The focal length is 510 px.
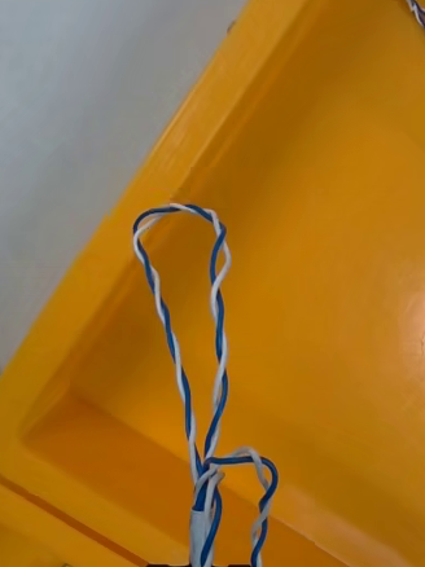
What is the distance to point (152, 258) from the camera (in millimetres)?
253

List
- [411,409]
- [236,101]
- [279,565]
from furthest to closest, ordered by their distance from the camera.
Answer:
1. [411,409]
2. [279,565]
3. [236,101]

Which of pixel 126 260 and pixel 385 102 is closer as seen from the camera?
pixel 126 260

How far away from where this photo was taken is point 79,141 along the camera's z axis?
248 mm

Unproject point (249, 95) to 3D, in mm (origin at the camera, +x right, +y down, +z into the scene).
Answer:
(13, -66, 188)

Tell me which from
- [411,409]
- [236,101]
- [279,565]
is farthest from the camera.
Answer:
[411,409]

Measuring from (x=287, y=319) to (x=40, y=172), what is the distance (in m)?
0.140

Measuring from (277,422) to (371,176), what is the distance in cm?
13.2

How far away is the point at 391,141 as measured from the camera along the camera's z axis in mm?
252

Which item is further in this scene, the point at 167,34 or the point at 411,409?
the point at 411,409

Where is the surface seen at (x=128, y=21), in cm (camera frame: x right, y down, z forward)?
(-3.8, -11.9, 24.3)

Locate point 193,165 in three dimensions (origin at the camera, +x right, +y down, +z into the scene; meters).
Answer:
(-0.007, -0.041, 0.185)

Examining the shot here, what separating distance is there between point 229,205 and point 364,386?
116 mm

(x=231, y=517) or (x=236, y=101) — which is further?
(x=231, y=517)

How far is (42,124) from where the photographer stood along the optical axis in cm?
24.7

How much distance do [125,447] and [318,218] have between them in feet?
0.482

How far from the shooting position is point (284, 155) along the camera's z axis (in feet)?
0.823

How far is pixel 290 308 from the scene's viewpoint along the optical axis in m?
0.259

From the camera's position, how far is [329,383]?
0.264 m

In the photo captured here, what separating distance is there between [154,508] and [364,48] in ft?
0.751

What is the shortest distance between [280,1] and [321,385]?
0.566ft

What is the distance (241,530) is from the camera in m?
0.244

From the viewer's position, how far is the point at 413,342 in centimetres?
26.3
